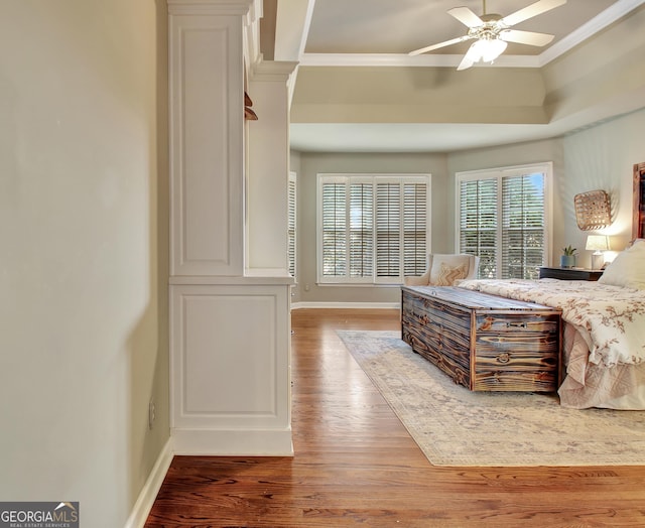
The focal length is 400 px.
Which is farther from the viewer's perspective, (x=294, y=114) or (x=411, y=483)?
(x=294, y=114)

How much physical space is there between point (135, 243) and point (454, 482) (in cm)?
175

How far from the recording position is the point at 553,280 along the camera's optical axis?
4.09m

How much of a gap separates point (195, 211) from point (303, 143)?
4.69 m

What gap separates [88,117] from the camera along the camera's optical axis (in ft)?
3.76

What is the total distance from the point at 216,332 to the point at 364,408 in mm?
1213

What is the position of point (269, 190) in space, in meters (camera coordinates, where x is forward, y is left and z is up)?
(2.84, 0.38, 0.52)

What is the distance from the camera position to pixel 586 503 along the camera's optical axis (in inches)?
66.8

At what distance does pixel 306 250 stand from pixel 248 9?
5280mm

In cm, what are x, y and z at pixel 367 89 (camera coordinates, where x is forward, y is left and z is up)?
(509, -57, 224)

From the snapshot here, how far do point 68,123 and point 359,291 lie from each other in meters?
6.43

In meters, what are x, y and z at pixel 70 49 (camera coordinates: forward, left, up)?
(1.04, 0.66, 0.56)

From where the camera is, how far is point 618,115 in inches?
196

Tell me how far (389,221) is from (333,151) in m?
1.61

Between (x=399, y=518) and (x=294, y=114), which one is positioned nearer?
(x=399, y=518)

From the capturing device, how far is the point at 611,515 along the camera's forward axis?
162cm

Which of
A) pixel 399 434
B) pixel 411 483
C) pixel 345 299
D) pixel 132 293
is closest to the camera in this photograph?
pixel 132 293

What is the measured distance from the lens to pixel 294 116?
521 cm

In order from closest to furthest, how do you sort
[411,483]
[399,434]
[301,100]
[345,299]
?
[411,483] < [399,434] < [301,100] < [345,299]

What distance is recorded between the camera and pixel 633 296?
282 centimetres

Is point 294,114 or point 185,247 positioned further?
point 294,114

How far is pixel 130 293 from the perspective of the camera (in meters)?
1.51

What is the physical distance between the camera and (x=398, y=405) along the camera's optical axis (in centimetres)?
274
